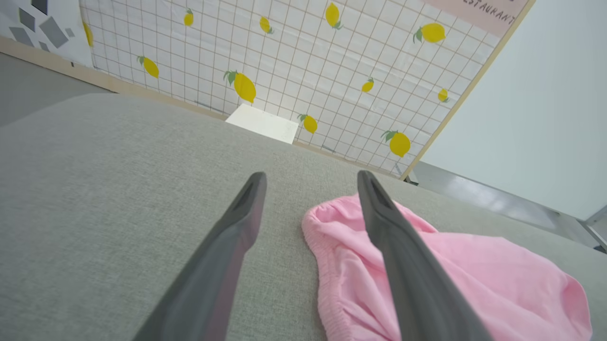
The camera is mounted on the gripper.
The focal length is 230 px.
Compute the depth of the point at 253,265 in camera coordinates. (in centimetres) about 18.6cm
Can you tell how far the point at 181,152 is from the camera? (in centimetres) about 26.7cm
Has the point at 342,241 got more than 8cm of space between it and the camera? yep
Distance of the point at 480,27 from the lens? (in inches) about 23.8in
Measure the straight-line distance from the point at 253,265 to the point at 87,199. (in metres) about 0.152m
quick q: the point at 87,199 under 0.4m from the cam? yep
